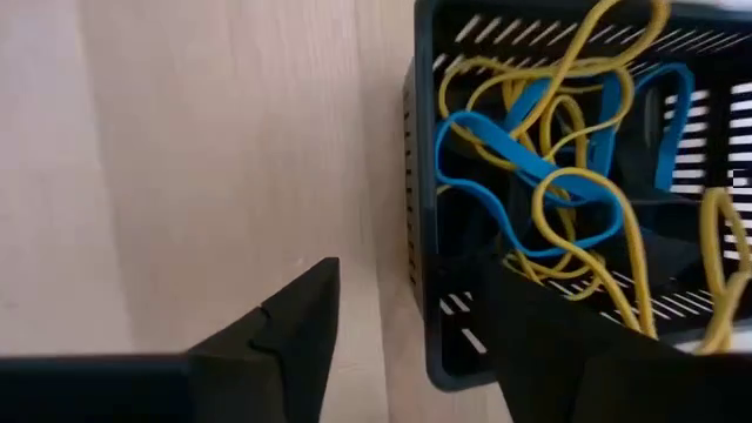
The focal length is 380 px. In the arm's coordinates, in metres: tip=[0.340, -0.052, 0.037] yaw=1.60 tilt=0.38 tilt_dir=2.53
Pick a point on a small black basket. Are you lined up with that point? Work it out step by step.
Small black basket: at (420, 176)
Where the gripper would land: (411, 274)
Gap right in the picture ≈ 0.000 m
Gap up in the picture ≈ 0.027 m
Picture right, in the arm's axes = (cos(yaw), sin(yaw)) = (cos(1.60), sin(1.60)) = (-0.029, 1.000)
Picture up, in the arm's axes = (-sin(yaw), cos(yaw)) = (-1.000, -0.029)
Move = gap right × picture right + gap up × picture up = 0.000 × (-0.029, 1.000) + 0.027 × (-1.000, -0.029) = (-0.027, -0.001) m
Target = tip + move = (0.340, -0.052) + (-0.027, -0.001) = (0.313, -0.053) m
Distance to move = √((-0.027)² + (-0.001)²) = 0.027 m
Lined up (within 0.02 m)? 0.027 ≥ 0.02, so no
